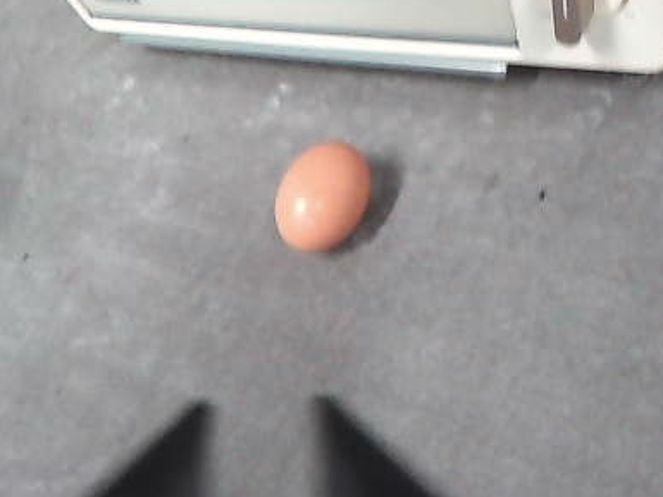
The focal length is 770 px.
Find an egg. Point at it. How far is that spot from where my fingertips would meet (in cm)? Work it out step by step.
Where the fingertips would meet: pixel (266, 422), depth ~ 12.3 cm
Egg: pixel (321, 195), depth ~ 36.3 cm
Forward = object depth - fingertip depth = 36.3 - 12.3 = 24.0 cm
Right of the fingertips ~ 2.8 cm
Down from the fingertips ~ -4.9 cm
Distance = sqrt(forward**2 + right**2 + down**2) = sqrt(24.0**2 + 2.8**2 + (-4.9)**2) = 24.7 cm
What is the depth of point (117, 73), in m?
0.539
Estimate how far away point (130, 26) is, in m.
0.508
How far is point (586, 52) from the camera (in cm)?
33.6
